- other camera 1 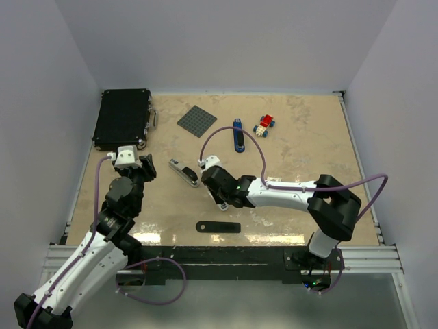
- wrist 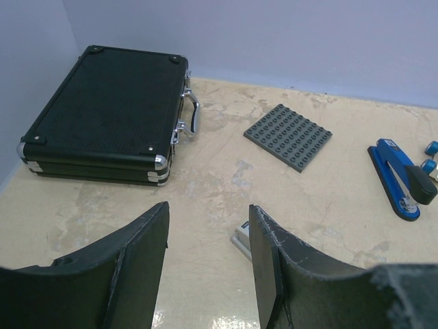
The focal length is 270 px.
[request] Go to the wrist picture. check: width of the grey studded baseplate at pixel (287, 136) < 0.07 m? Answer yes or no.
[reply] no
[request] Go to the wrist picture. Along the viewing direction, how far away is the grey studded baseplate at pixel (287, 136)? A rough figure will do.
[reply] 0.51 m
